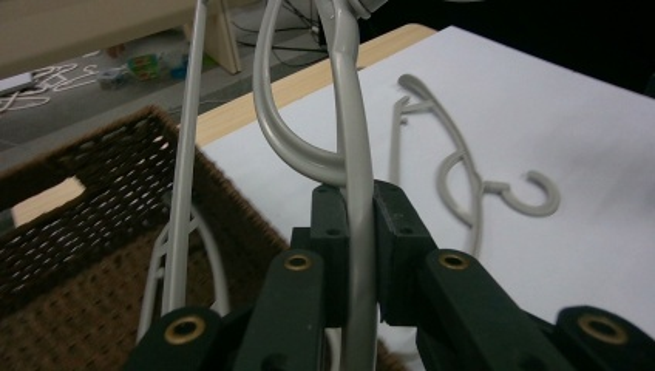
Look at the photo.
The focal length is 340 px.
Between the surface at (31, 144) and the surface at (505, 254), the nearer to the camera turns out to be the surface at (505, 254).
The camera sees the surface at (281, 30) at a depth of 2.058 metres.
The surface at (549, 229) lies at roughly 0.361 metres from the camera.
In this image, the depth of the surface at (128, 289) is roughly 0.285 metres.
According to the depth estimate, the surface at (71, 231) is 0.282 metres from the camera.
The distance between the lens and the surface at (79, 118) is 1.578 metres.
